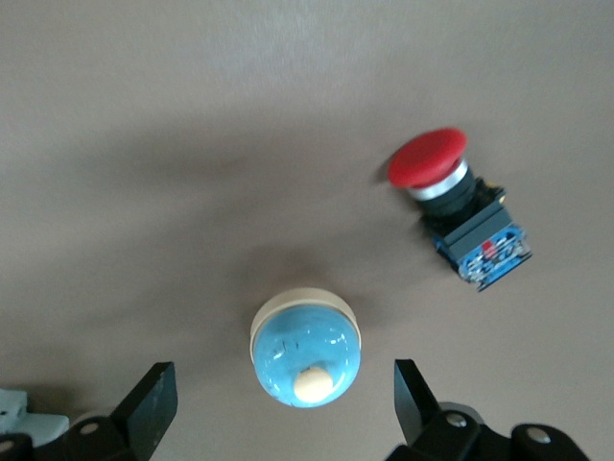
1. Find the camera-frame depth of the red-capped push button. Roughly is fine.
About 6 inches.
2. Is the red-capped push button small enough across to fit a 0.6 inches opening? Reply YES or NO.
NO.
